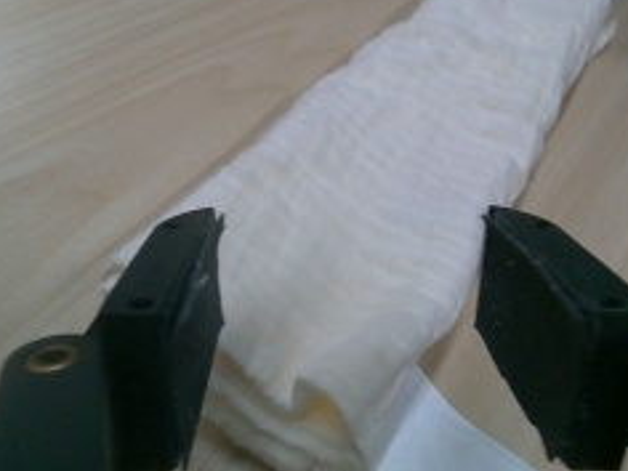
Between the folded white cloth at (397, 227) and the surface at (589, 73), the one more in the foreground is the folded white cloth at (397, 227).
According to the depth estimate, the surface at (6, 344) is 13.4 cm from the camera.
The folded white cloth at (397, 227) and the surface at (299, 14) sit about 13.0 cm from each other.
